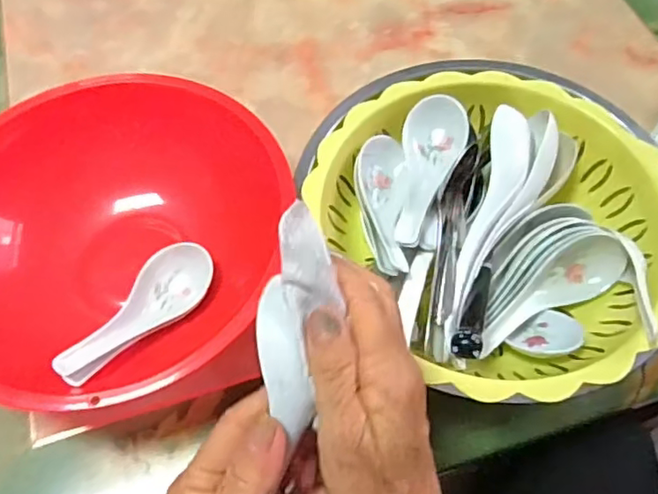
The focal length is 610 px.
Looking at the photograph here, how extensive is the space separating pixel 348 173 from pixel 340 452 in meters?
0.246

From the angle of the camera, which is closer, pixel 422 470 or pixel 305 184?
pixel 422 470

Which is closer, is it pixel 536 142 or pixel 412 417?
pixel 412 417

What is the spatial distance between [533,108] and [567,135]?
33 millimetres

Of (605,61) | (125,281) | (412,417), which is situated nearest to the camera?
(412,417)

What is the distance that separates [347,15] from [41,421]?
1.479ft

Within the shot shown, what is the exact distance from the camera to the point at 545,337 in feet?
1.344

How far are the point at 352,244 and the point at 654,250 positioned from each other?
0.203 metres

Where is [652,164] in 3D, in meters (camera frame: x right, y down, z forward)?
(0.225, -0.057, 0.424)

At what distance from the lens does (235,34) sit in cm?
59.3

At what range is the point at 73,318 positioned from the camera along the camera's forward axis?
0.422 m

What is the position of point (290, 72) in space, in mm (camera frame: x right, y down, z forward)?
(-35, -161, 563)

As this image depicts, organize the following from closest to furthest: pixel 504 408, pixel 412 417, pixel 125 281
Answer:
pixel 412 417 < pixel 504 408 < pixel 125 281

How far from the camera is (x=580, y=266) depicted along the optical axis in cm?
42.6

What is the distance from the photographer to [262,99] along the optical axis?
54.6 cm

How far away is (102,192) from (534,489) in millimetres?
413

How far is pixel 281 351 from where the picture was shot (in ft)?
0.872

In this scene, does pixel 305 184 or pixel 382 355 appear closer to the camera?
pixel 382 355

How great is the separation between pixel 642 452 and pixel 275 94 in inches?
16.34

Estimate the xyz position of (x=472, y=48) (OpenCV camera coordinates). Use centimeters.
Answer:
(13.4, -18.5, 57.1)

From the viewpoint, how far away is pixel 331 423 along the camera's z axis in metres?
0.251

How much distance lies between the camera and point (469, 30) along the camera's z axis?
582 mm

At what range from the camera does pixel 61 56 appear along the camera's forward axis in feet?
1.918
